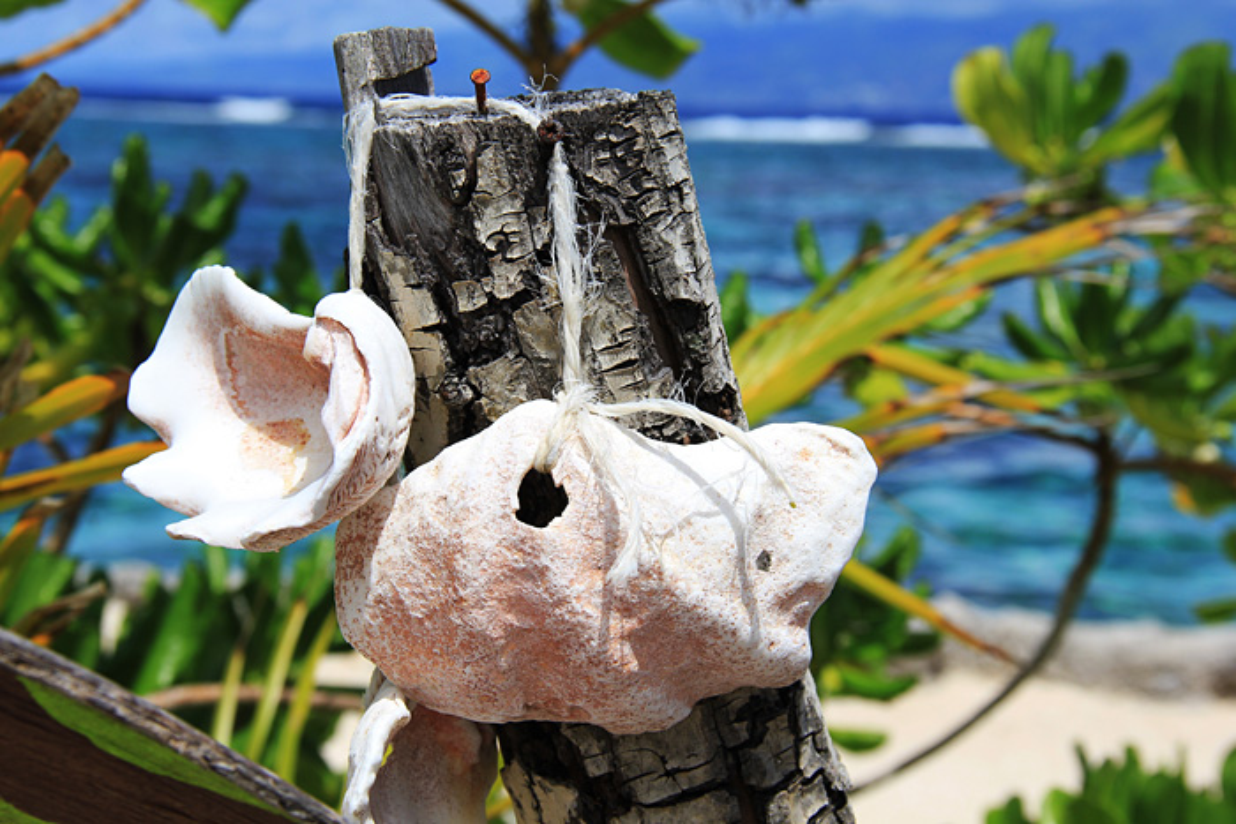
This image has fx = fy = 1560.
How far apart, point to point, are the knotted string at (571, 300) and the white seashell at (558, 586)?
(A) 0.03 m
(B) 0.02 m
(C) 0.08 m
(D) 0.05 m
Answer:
C
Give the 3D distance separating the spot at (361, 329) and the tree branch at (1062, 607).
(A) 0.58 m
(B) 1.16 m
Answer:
A
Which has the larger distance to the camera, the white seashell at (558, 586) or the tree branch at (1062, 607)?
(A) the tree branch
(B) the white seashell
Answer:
A
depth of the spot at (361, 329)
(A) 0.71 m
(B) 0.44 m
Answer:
B
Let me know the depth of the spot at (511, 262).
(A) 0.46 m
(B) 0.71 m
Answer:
A
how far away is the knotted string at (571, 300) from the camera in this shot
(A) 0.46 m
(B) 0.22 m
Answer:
A
